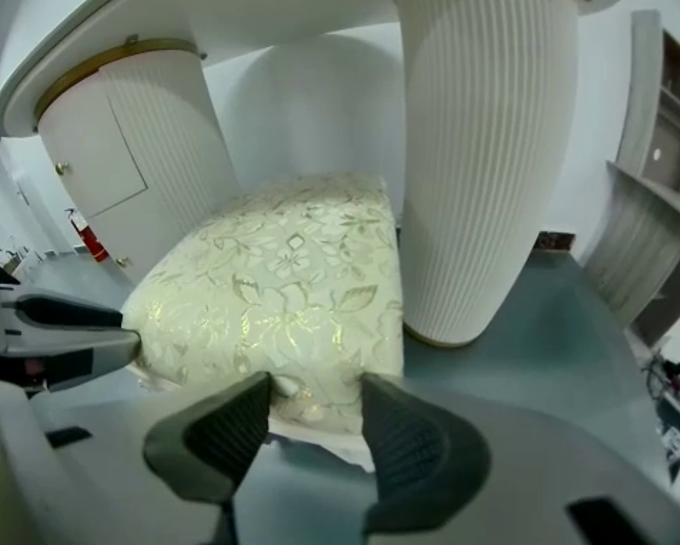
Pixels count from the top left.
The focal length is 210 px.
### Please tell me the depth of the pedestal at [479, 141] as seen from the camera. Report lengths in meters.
Around 0.226m.

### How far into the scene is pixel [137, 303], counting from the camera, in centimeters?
Estimated at 12.9cm.

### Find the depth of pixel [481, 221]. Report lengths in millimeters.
It's 292mm away.

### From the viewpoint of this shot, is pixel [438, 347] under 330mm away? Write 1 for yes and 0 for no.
0

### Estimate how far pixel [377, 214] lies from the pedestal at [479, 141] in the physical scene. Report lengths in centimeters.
Around 19.4cm.

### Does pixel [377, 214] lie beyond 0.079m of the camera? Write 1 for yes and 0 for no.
1

